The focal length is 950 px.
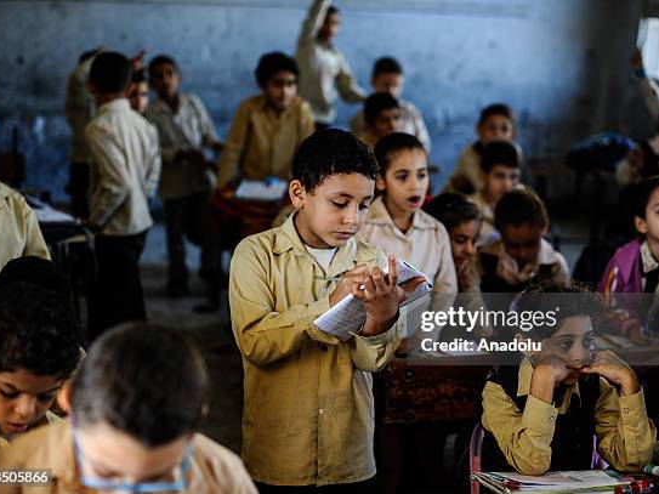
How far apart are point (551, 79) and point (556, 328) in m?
6.89

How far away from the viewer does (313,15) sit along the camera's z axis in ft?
22.6

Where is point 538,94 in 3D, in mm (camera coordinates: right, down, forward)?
(1944, -1424, 8847)

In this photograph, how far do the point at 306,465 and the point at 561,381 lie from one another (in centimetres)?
63

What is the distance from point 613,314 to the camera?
128 inches

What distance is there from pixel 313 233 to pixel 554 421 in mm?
711

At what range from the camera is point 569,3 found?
8773mm

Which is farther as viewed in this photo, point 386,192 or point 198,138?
point 198,138

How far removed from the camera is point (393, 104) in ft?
17.7

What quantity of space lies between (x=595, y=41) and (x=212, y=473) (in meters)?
8.23

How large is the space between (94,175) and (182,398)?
145 inches

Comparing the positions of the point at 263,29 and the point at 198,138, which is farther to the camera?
the point at 263,29

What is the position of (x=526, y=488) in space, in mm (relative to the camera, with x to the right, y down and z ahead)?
(419, 515, 2027)

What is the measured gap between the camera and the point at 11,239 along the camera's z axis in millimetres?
2960

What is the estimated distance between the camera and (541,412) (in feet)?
7.21

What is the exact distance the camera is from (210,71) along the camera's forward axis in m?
8.03

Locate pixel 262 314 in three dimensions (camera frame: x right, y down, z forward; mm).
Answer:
(-152, 155, 2176)

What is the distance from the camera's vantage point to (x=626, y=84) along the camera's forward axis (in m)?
8.90

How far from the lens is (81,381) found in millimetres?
1259

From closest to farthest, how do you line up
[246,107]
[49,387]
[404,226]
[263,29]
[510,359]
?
[49,387], [510,359], [404,226], [246,107], [263,29]

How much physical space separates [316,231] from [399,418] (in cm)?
93

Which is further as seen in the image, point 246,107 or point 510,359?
point 246,107

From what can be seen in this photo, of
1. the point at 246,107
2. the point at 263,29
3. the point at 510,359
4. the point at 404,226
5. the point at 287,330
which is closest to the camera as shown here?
the point at 287,330
